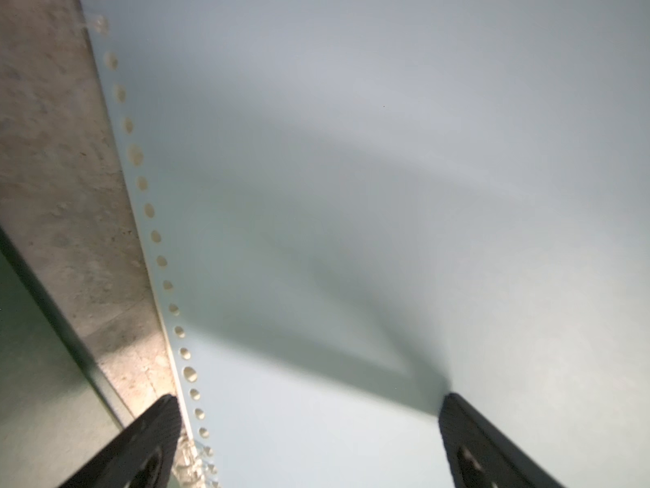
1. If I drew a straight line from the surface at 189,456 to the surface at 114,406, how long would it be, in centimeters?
4.5 centimeters
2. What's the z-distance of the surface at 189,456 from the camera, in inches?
5.1 inches
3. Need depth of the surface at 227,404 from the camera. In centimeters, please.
11.4 centimeters
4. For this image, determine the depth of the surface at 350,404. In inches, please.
4.2 inches
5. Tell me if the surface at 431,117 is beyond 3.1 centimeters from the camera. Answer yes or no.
yes
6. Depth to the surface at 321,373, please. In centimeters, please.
10.6 centimeters
